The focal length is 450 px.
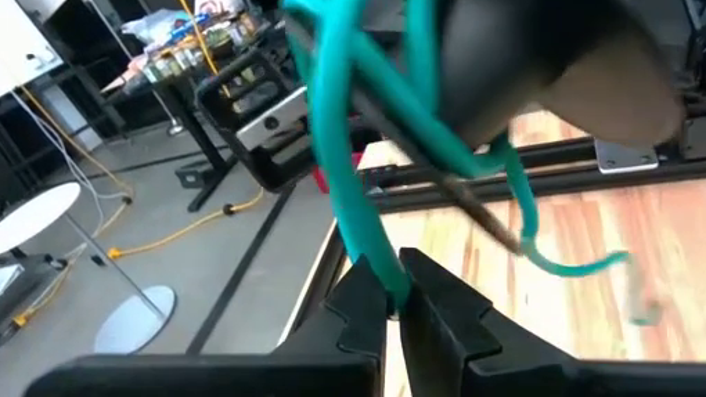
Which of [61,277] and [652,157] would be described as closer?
[652,157]

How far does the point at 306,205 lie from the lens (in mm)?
2236

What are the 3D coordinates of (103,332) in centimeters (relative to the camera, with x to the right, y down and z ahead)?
(-115.0, 61.8, 202.6)

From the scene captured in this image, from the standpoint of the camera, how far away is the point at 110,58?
4.01m

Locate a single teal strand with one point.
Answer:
(373, 238)

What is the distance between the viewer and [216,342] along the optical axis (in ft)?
5.62

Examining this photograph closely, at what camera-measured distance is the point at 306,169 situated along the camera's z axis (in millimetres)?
206

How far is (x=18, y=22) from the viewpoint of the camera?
358.0cm

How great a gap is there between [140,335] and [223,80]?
2035 millimetres

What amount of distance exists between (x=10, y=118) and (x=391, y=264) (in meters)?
4.80

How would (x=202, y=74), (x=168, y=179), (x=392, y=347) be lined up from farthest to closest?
1. (x=168, y=179)
2. (x=202, y=74)
3. (x=392, y=347)

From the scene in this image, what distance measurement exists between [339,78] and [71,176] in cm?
468.7

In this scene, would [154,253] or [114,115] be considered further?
[114,115]

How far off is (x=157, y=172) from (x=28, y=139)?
1465 mm

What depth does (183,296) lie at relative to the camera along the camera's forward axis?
2035 millimetres

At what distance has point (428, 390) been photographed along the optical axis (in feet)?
0.26

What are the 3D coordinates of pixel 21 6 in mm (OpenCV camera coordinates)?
(-2736, -1586, 3594)

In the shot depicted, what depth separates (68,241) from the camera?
119.01 inches
